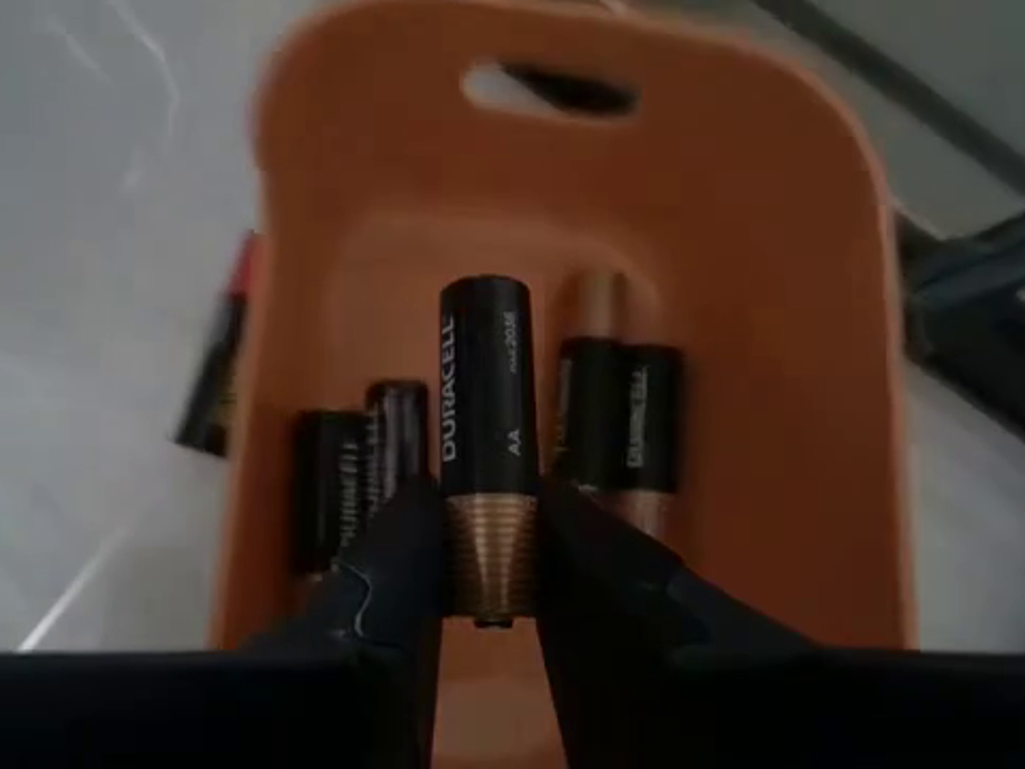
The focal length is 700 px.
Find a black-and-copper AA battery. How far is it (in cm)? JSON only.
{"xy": [485, 302], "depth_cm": 10.0}
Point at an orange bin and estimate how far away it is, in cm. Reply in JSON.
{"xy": [624, 210], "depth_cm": 15.8}
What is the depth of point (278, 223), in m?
0.124
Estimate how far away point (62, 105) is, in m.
0.164
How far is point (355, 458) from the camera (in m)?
0.142
